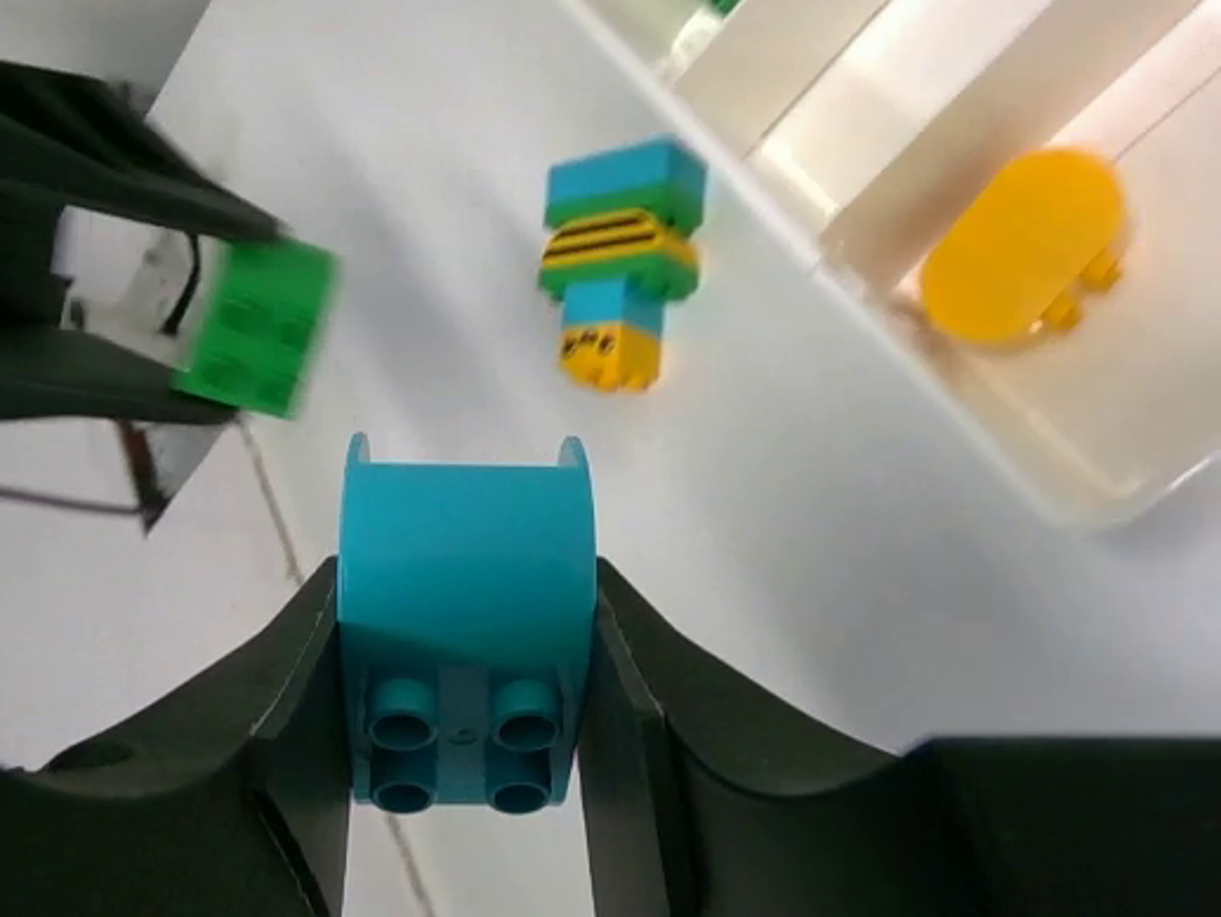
> What's the physical length of the green brick seen at 255,345, in centimetres? Leave out the unit.
4.7
> I'm about to grab the green brick seen at 255,345. How wide is it, in centimetres? Leave out the unit.
2.9
